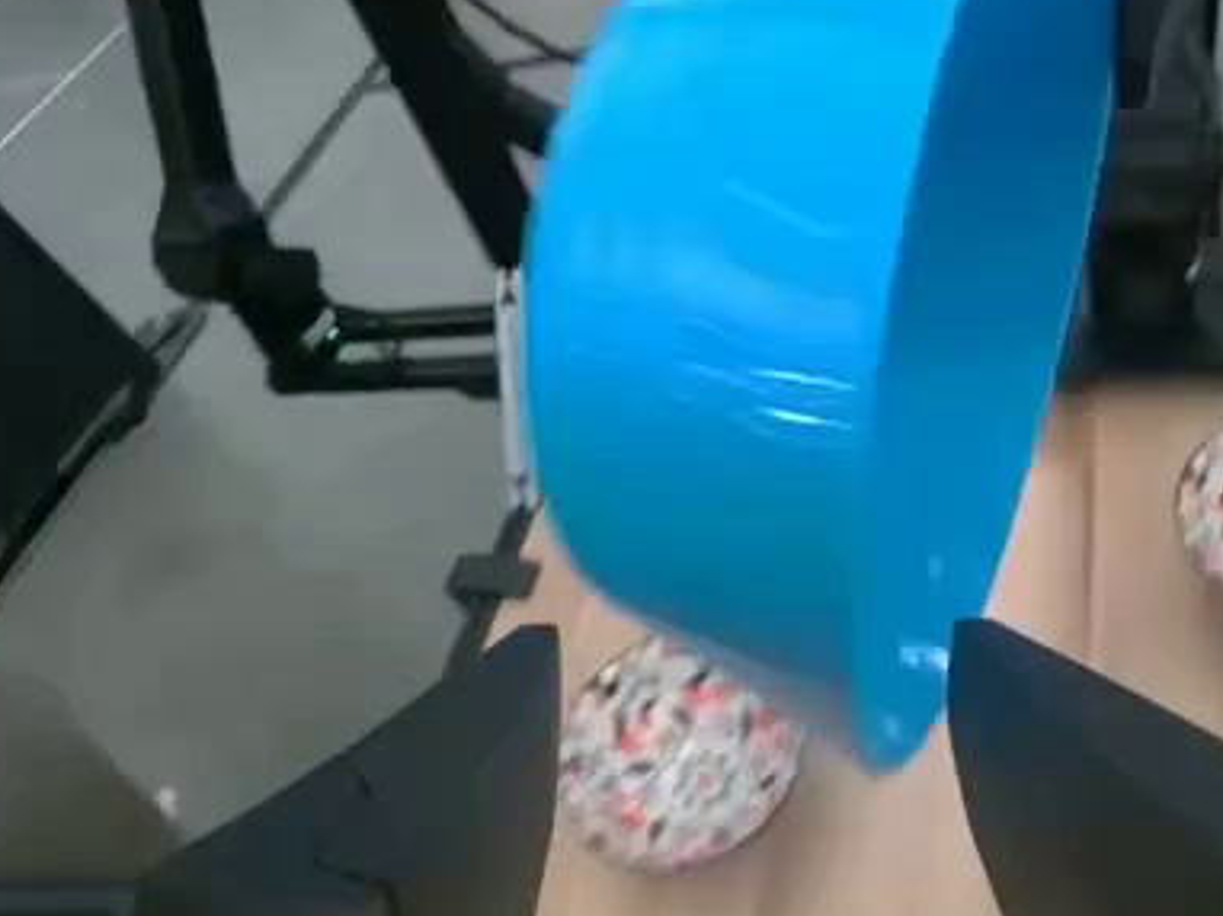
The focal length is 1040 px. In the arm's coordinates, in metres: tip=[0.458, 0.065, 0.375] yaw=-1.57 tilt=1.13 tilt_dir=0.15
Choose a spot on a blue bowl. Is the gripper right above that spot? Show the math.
Blue bowl: at (811, 222)
Where the gripper would land: (762, 663)
Offset right in the picture ≈ 0.015 m
Offset up in the picture ≈ 0.013 m
Picture right, in the arm's axes = (cos(yaw), sin(yaw)) = (cos(-1.57), sin(-1.57)) = (0.001, -1.000)
Picture up, in the arm's axes = (-sin(yaw), cos(yaw)) = (1.000, 0.001)
Move = offset right · picture right + offset up · picture up = 0.015 · (0.001, -1.000) + 0.013 · (1.000, 0.001) = (0.013, -0.015) m
Target = tip + move = (0.458, 0.065) + (0.013, -0.015) = (0.471, 0.050) m
Distance to move = √(0.013² + (-0.015)²) = 0.01985 m
Lined up (within 0.02 m)? 0.01985 < 0.02, so yes
